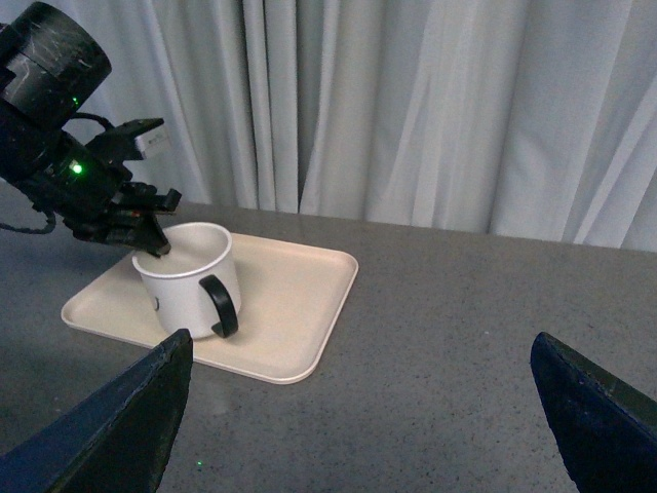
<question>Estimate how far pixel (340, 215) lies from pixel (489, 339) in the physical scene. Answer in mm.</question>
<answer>About 321 mm.</answer>
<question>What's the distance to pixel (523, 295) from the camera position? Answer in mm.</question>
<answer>About 489 mm.</answer>
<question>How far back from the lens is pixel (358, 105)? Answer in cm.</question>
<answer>About 55.6 cm.</answer>
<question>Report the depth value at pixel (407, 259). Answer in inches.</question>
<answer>About 22.0 in.</answer>
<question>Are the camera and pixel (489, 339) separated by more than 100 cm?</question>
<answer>No.</answer>
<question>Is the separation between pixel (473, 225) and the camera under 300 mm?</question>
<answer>No.</answer>
